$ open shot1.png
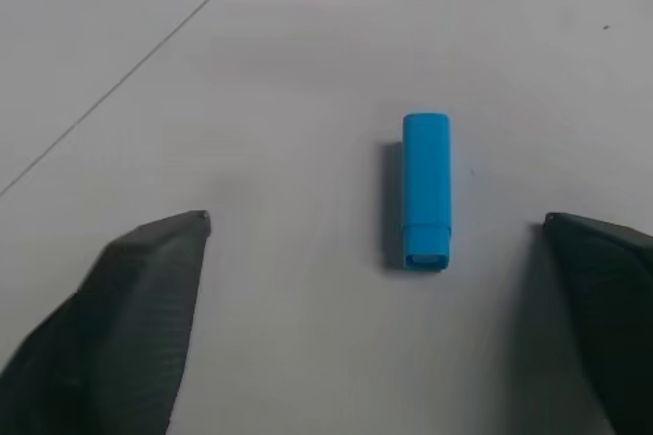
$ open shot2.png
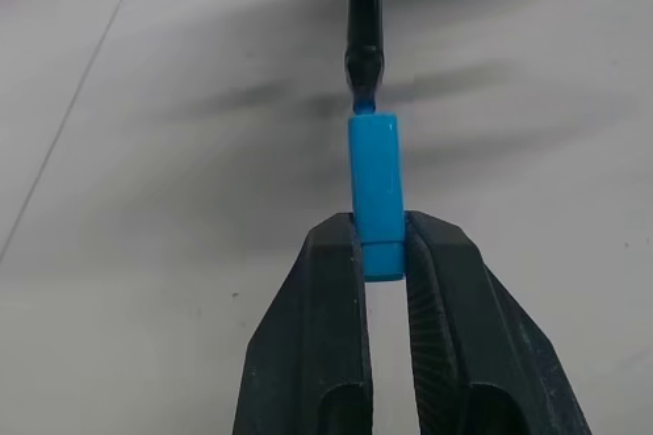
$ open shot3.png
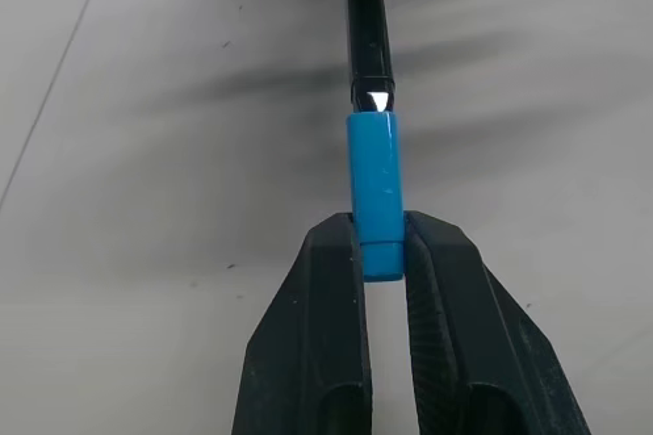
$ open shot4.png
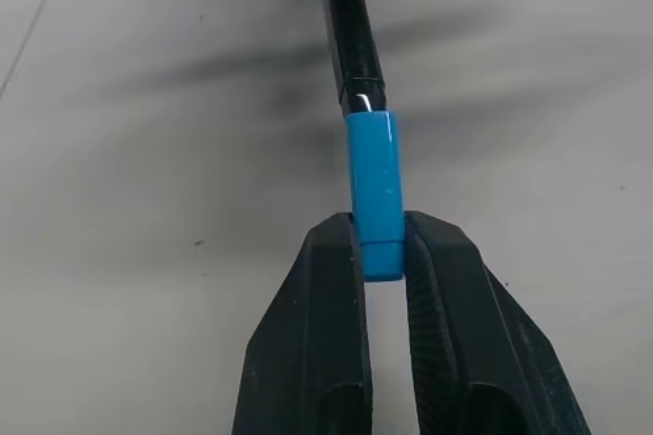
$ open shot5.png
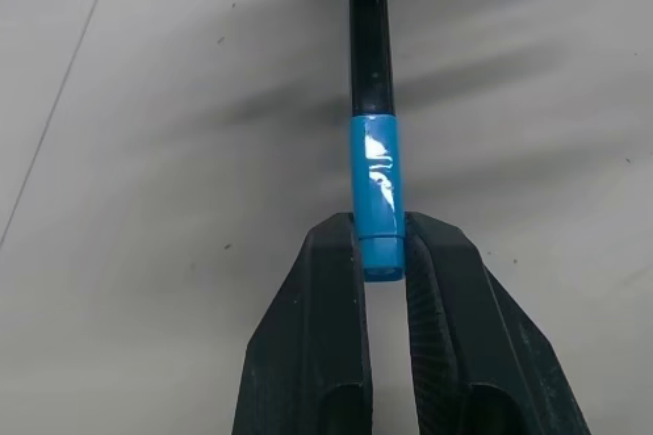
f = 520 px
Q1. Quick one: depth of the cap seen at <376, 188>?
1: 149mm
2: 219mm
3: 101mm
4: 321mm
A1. 3

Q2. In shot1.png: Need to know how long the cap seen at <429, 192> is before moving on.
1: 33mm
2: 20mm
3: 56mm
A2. 1

